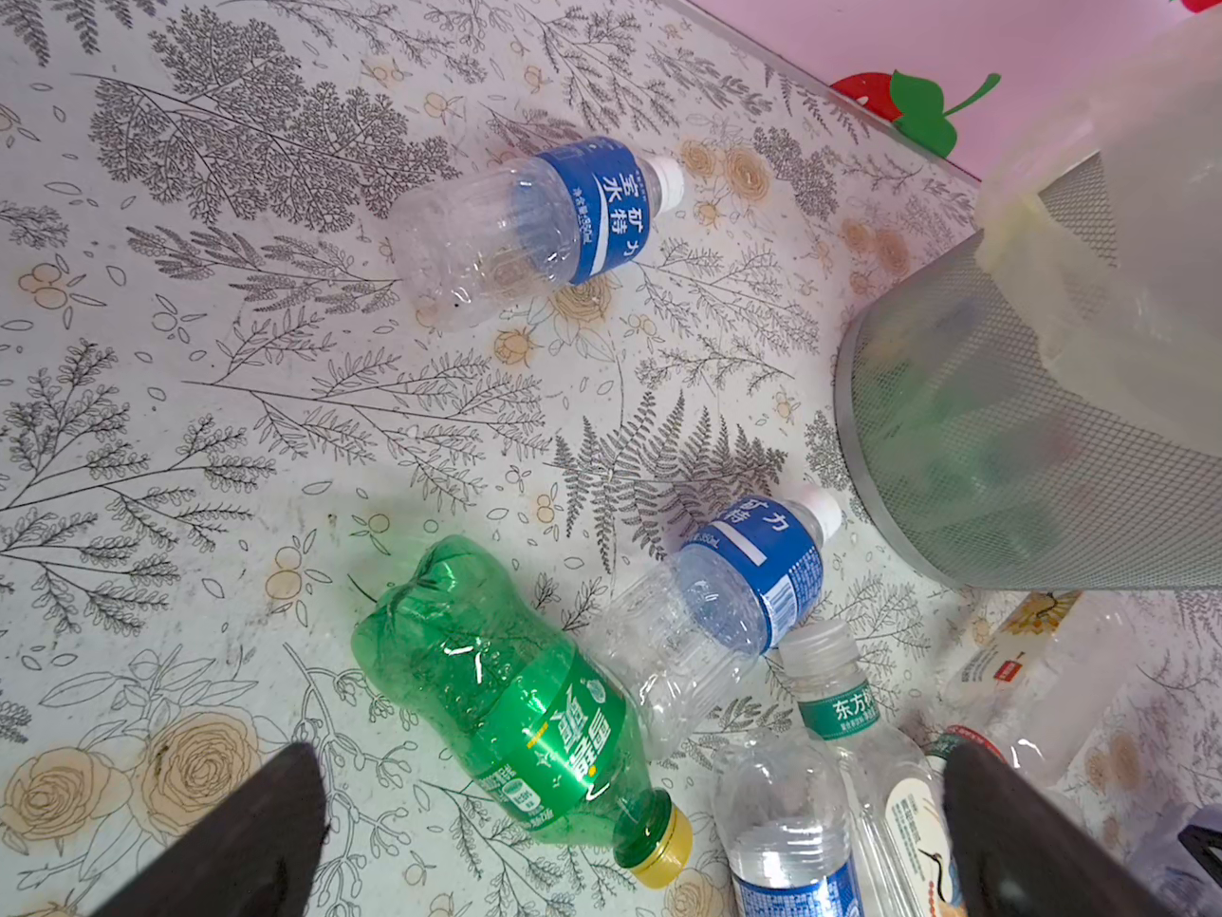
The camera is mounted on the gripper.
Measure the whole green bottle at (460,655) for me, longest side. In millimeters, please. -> about 163 millimetres
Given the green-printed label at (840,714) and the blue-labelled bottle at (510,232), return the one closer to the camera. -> the blue-labelled bottle
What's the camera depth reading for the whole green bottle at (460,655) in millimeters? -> about 236 millimetres
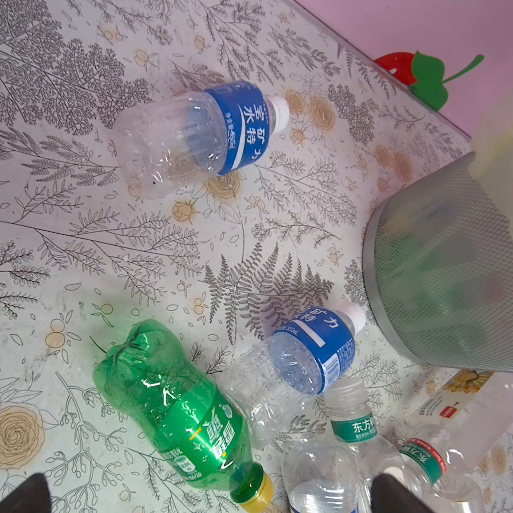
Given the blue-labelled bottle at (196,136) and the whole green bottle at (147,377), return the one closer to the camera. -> the whole green bottle
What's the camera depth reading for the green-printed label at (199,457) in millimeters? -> about 221 millimetres
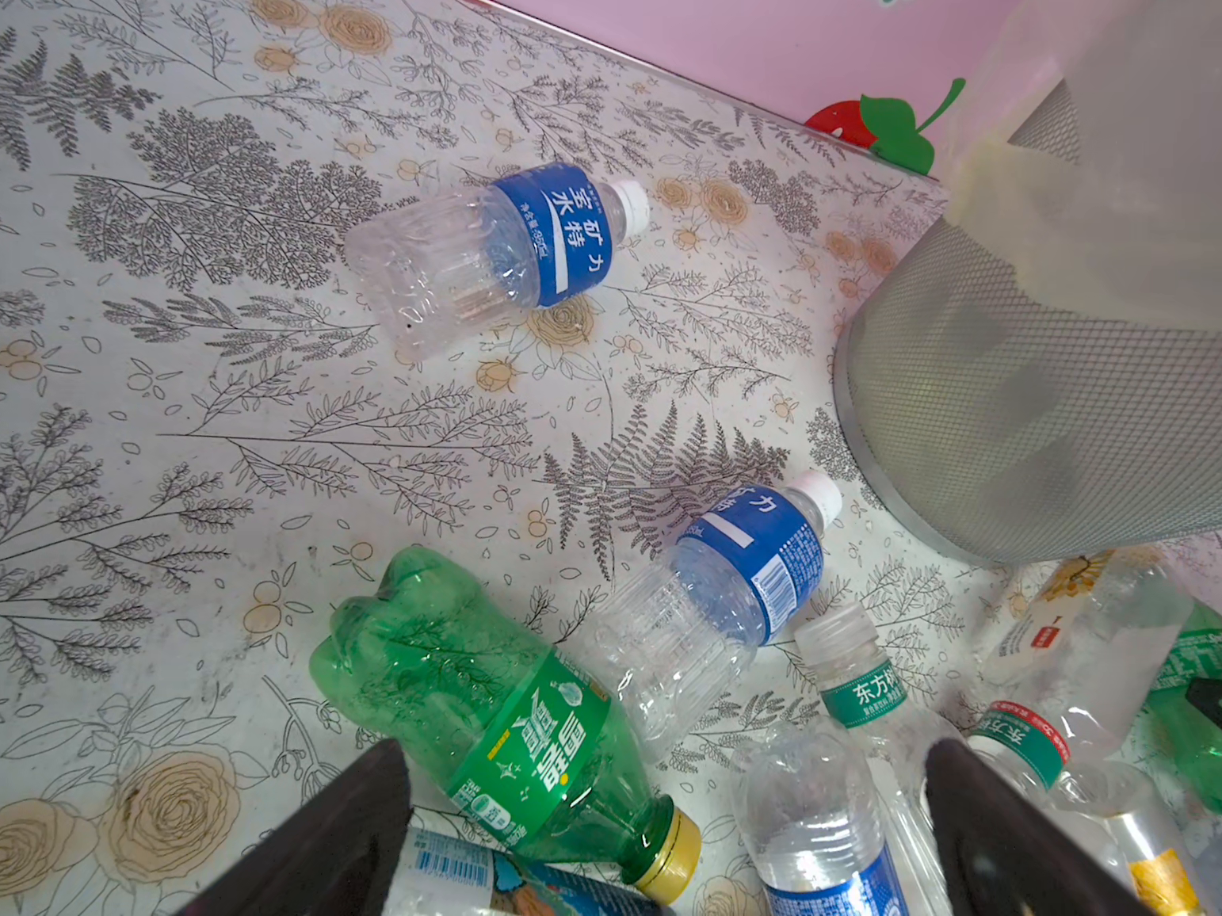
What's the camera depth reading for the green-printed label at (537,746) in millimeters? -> about 188 millimetres
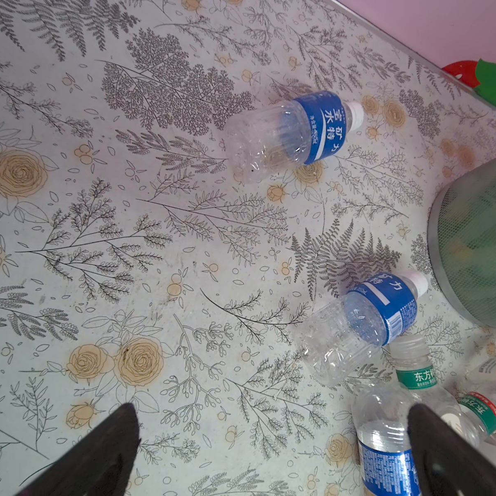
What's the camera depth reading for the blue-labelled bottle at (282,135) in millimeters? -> about 260 millimetres
